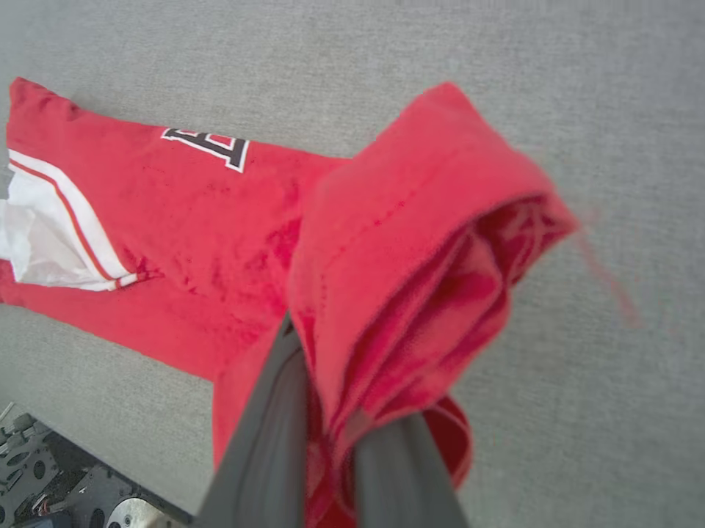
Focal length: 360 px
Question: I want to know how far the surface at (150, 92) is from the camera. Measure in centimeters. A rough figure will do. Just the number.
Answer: 25

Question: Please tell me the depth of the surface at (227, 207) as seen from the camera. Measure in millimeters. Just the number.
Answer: 194

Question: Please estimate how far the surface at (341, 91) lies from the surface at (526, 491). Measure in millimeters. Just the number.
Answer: 222

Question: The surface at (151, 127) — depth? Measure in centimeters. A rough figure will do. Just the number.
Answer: 22

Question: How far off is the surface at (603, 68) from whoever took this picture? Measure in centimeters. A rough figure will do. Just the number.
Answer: 18

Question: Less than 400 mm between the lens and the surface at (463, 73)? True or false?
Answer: true

